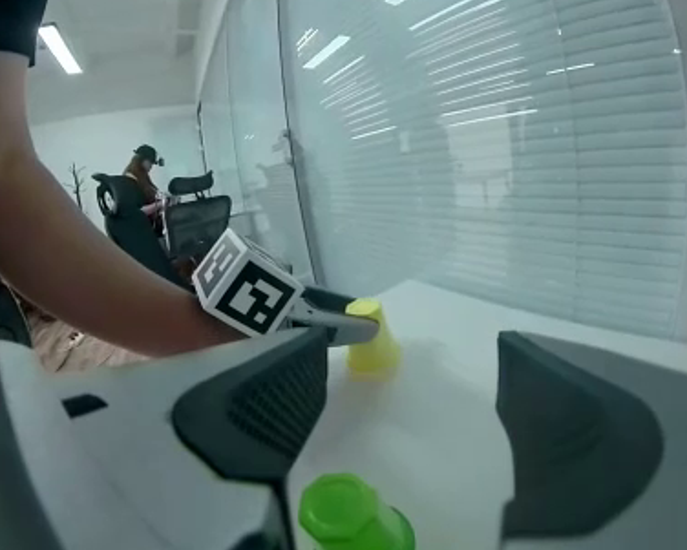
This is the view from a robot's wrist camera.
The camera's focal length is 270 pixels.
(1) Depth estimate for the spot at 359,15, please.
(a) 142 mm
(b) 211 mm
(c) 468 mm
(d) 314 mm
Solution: (c)
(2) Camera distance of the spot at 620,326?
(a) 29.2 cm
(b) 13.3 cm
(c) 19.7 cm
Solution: (a)
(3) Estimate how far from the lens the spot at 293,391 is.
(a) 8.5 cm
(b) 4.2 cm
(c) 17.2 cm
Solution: (a)
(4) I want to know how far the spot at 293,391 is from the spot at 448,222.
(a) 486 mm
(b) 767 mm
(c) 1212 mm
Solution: (a)
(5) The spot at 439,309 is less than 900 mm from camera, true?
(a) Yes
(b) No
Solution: (a)
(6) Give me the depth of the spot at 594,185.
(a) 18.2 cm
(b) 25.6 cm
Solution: (b)
